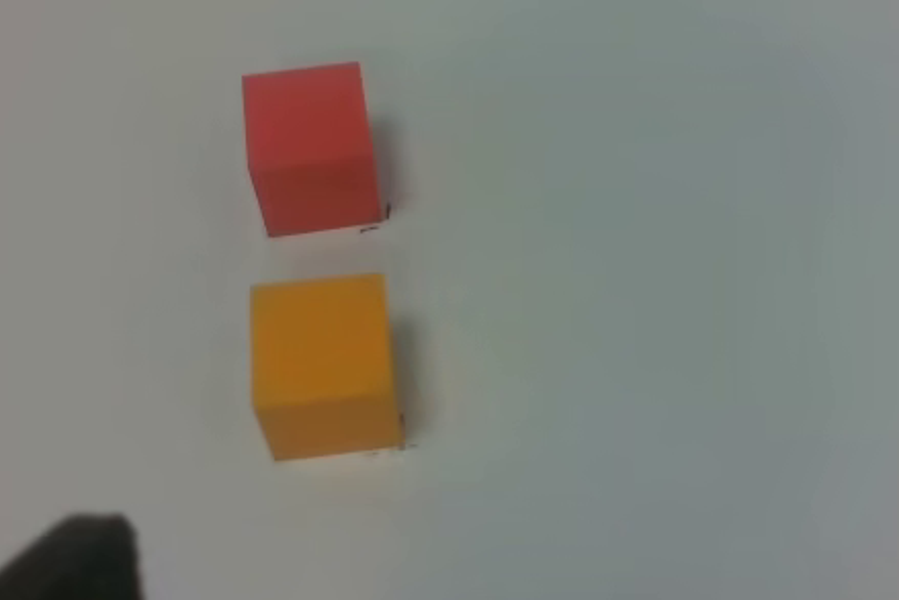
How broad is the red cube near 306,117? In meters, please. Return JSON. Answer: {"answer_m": 0.039}
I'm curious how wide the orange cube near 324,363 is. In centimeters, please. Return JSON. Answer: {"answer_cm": 4.0}
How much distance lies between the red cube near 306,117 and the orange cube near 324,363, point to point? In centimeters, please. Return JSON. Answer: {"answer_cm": 9.1}
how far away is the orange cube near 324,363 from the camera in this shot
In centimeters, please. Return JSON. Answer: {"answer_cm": 35.4}
